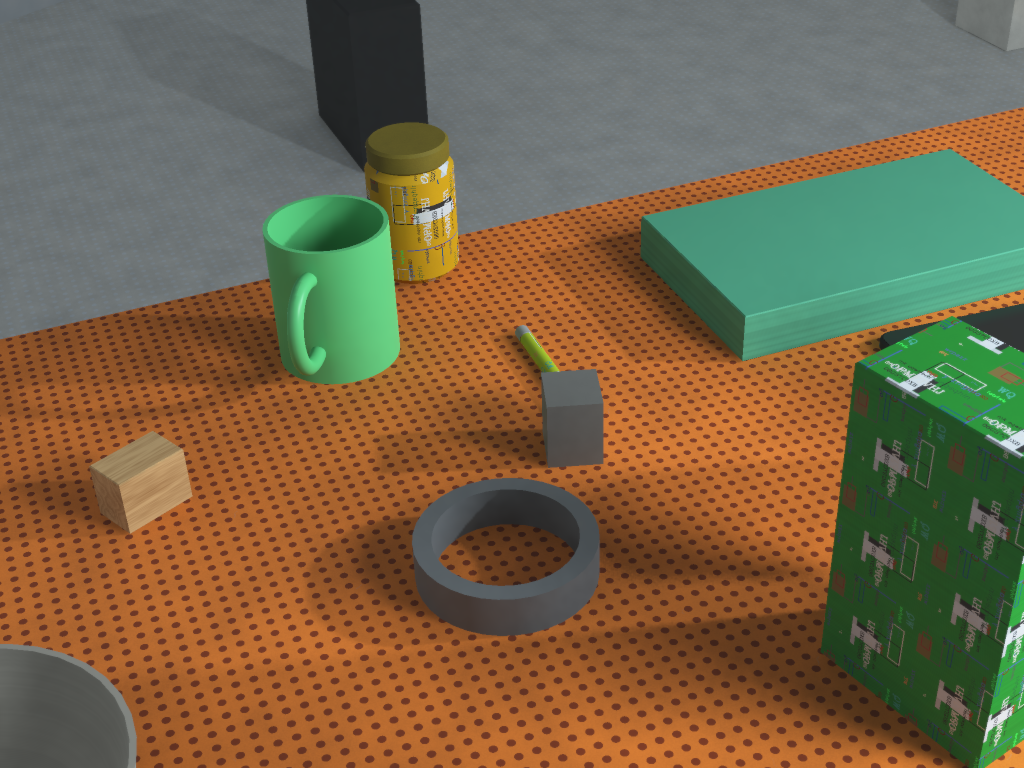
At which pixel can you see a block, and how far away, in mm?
(572, 418), 811 mm

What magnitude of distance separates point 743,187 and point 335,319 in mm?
382

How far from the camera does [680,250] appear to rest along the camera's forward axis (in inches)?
37.99

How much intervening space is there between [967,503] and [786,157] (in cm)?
212.3

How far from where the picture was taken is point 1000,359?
604mm

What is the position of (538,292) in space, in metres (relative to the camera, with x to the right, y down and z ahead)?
(0.018, -0.062, 0.991)

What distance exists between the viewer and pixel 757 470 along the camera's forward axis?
0.821 metres

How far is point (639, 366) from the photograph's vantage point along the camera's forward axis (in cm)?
91.2

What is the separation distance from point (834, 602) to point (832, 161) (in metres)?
0.551

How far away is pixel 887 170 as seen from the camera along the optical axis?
1.053m

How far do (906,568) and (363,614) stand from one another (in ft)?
0.885

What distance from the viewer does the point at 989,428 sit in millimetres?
565

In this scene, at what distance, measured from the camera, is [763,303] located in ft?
2.972

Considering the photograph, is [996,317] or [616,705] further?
[996,317]

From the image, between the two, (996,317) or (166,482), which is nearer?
(166,482)

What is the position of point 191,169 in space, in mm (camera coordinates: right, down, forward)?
(-588, -393, 2671)

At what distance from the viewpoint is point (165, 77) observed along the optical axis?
304.2 cm

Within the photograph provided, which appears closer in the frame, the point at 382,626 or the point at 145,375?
the point at 382,626
